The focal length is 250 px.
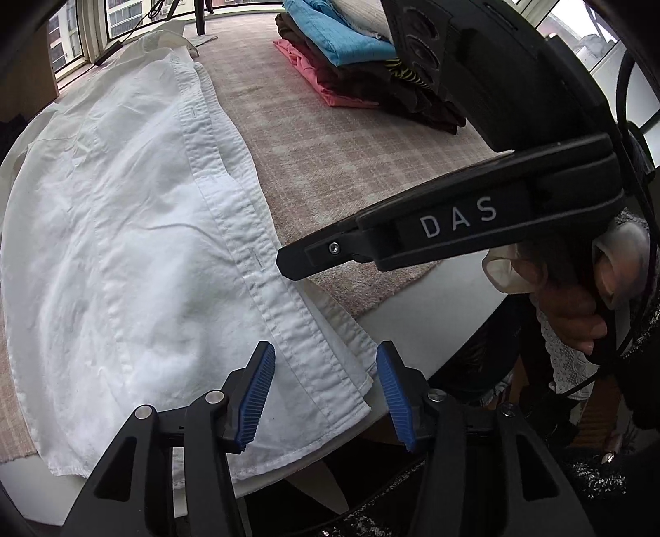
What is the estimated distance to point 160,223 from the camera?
0.472 feet

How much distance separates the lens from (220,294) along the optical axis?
0.14 m

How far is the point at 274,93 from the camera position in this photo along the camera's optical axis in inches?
9.18

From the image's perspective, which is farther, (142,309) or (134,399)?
(142,309)

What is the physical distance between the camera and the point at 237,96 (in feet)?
0.72

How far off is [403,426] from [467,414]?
2.4 cm

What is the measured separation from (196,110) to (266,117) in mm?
74

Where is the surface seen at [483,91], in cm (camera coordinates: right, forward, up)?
(5.5, 5.9, 6.6)

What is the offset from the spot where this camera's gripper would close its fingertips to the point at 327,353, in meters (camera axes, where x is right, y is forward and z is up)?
(0.001, 0.017, -0.010)

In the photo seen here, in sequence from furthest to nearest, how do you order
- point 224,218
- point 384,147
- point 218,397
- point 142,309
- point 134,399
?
point 384,147, point 224,218, point 142,309, point 134,399, point 218,397

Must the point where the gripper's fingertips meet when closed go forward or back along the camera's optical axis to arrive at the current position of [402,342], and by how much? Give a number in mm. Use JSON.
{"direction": "forward", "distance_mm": 49}

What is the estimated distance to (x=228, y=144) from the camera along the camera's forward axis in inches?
7.21

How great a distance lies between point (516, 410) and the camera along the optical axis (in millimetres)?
63

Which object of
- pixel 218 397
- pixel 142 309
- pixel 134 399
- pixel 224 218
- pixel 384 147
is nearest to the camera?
pixel 218 397

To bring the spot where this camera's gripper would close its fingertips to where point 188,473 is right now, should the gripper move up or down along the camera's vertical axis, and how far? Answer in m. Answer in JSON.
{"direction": "down", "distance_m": 0.018}

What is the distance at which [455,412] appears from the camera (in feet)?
0.23

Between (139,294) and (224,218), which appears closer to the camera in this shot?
(139,294)

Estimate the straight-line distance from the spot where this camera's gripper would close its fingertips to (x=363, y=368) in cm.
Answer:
4.4

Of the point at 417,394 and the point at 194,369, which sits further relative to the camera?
the point at 194,369

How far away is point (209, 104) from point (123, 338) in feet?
0.74

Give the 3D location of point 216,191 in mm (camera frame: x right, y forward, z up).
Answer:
(-78, 161, 62)

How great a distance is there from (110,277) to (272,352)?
0.12 meters

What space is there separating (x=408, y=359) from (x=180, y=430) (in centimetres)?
15.9

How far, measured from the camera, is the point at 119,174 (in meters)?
0.14

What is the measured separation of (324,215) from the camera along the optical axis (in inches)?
7.73

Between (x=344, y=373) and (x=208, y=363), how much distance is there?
0.263 feet

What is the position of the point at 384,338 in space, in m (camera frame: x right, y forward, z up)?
(0.042, 0.177, -0.043)
